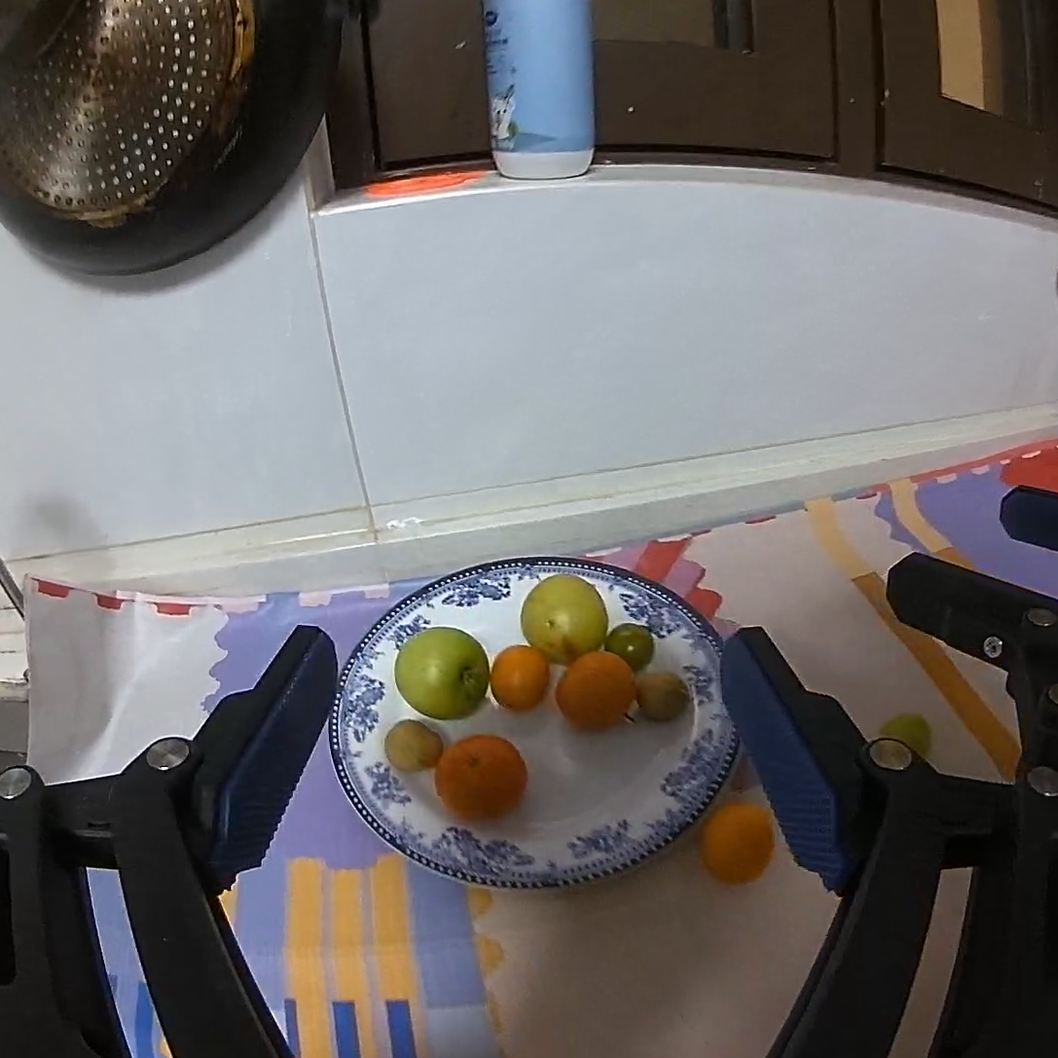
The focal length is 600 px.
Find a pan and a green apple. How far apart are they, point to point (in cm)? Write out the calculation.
Pan: pixel (170, 107), depth ≈ 19.5 cm
Green apple: pixel (440, 669), depth ≈ 28.3 cm
Difference across the image ≈ 28.6 cm
Depth difference = 28.3 − 19.5 = 8.8 cm
Total distance = √(difference across the image² + depth difference²) = √(28.6² + 8.8²) = 29.9 cm
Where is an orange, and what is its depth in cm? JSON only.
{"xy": [478, 779], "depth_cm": 23.9}
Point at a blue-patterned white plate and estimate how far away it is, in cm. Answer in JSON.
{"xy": [608, 796], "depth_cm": 25.5}
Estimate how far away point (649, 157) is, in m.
0.351
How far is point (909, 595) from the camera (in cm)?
12.2
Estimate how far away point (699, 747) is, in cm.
26.6
